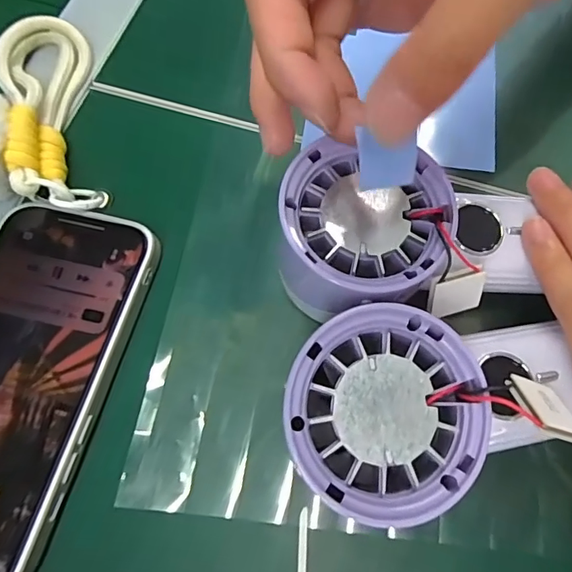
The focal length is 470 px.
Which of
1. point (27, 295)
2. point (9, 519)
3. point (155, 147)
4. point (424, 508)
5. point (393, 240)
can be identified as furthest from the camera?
point (155, 147)

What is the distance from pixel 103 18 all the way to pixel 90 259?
14.7 cm

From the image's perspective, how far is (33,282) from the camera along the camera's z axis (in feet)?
0.76

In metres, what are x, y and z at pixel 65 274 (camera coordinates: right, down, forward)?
(-0.096, -0.007, 0.230)

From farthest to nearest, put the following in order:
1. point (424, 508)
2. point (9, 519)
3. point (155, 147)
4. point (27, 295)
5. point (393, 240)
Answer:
point (155, 147) → point (27, 295) → point (9, 519) → point (393, 240) → point (424, 508)

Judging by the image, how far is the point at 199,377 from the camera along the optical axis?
221mm

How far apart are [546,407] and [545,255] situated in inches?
2.23

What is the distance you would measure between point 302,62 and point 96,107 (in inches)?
7.18

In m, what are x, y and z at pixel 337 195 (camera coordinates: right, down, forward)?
(0.020, -0.034, 0.172)

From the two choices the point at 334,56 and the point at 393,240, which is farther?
the point at 393,240

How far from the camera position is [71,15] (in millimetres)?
275

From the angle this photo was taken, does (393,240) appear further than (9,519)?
No

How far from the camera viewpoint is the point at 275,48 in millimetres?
123

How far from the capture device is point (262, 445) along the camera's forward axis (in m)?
0.21

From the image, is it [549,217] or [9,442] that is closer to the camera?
[549,217]

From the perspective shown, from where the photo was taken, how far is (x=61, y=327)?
0.731 feet

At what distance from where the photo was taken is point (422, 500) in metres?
0.14

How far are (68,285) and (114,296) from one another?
0.02m

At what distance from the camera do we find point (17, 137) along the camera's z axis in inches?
9.24

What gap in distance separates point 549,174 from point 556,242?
3.2cm

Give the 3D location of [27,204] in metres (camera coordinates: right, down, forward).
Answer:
(-0.117, -0.039, 0.239)

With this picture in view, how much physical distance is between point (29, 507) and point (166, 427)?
2.07 inches

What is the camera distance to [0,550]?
20.1 centimetres
